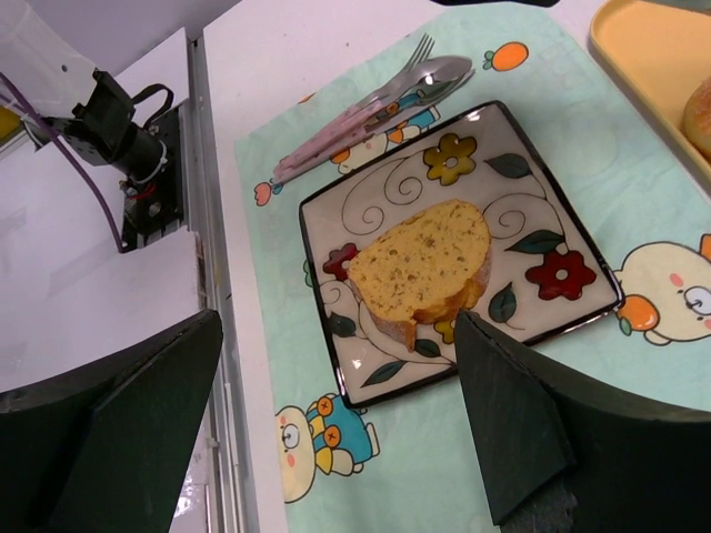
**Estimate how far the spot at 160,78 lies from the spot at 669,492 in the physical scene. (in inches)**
approx. 32 in

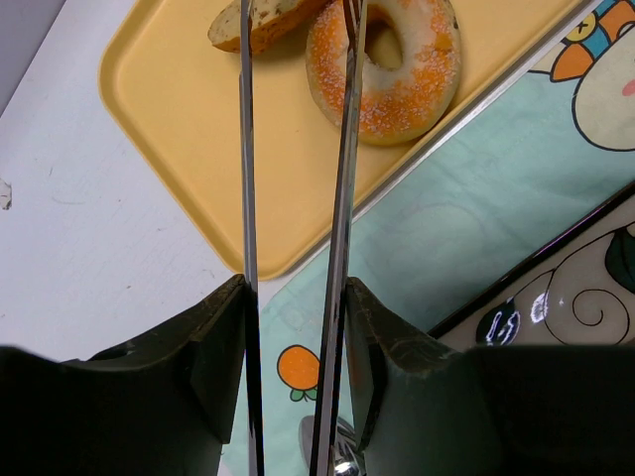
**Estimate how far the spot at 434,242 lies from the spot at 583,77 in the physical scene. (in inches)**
approx. 5 in

